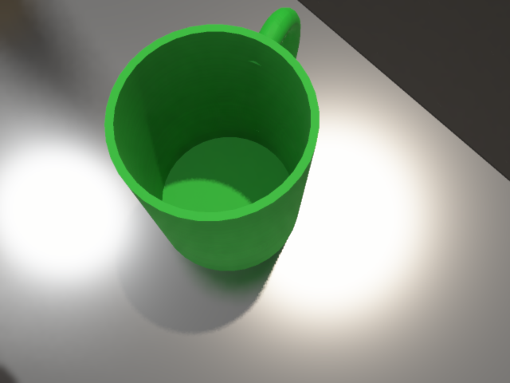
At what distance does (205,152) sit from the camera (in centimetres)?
28.4

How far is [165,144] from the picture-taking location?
25.6cm

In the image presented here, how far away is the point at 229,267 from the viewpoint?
0.26 metres

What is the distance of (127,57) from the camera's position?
0.31 m

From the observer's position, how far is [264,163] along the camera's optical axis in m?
0.28

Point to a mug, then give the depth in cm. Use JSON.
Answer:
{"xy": [217, 138], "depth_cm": 28.7}

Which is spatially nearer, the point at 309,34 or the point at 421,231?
the point at 421,231

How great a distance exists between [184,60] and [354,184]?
11.8 centimetres

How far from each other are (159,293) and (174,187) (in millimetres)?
54

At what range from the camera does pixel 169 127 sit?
24.8 centimetres

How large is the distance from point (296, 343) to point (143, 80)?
14.2cm

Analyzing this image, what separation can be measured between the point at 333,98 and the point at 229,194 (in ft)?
0.26

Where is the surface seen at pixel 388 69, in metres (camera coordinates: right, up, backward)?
(0.249, 0.226, -1.004)

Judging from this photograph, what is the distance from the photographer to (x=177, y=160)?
283 mm

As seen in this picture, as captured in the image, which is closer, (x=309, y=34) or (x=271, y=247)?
(x=271, y=247)

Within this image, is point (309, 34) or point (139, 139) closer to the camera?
point (139, 139)

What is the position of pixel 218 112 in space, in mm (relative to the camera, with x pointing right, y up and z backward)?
(-17, 38, -259)

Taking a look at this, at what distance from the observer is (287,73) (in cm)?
19.8
